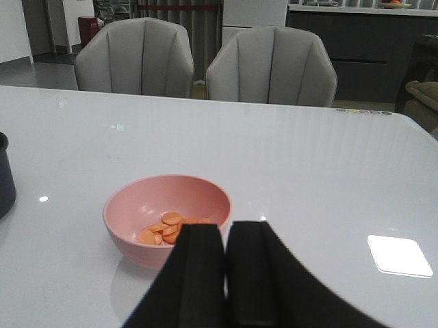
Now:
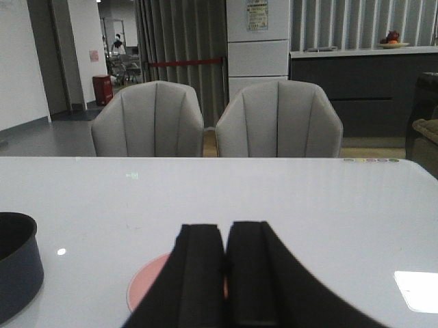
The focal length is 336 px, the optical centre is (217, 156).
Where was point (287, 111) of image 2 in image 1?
[281, 59]
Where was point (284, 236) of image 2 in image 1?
[270, 174]
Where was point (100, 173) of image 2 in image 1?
[82, 106]
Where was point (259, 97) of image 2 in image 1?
[254, 42]
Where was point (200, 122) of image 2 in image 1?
[191, 66]
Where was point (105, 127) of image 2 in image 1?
[88, 64]
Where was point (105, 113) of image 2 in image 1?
[89, 48]
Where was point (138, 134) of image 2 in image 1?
[124, 74]
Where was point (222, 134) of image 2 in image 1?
[213, 78]
